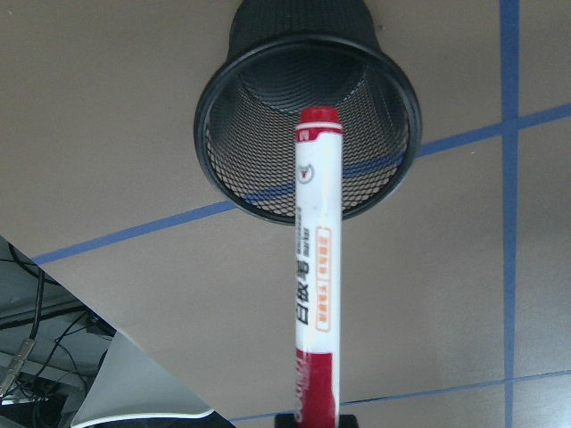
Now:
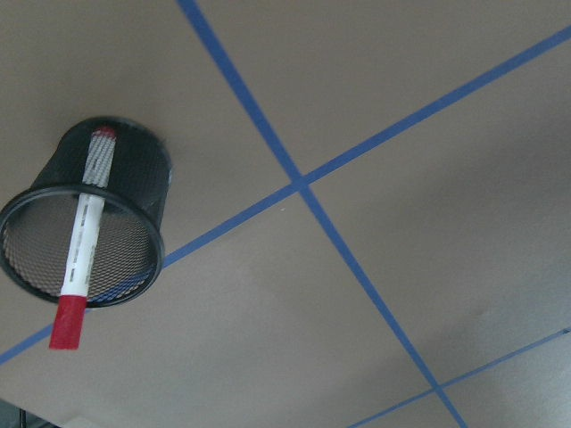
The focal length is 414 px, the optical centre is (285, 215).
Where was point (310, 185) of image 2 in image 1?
[519, 131]
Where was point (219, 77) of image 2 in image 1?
out of view
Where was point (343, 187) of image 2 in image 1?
[555, 143]
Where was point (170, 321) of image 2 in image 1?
[280, 253]
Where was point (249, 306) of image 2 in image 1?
[372, 256]
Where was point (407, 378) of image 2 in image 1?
[488, 366]
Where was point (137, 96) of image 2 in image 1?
out of view
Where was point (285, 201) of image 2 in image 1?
[481, 143]
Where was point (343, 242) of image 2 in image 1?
[515, 210]
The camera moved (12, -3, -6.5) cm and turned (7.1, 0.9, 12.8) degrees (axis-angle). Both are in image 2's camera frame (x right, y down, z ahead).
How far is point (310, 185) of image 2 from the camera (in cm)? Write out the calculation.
Same point in image 1: (519, 131)
Lens distortion: small
With the camera's turn undone = (519, 131) rotated by (-7.1, -0.9, -12.8) degrees = (487, 136)
Disparity in x = 487 - 310 = 177 px
Pixels from centre = 487 - 285 = 202 px
Depth = (focal length · move right - pixels from centre · move ahead) / disparity = (414 · 12 - 202 · (-6.5)) / 177 = (4968 - (-1313)) / 177 = 6281 / 177 = 35.5 cm
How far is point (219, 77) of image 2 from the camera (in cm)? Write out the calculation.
Same point in image 1: out of view, so can't triangulate
Estimated depth ≈ 29.0 cm
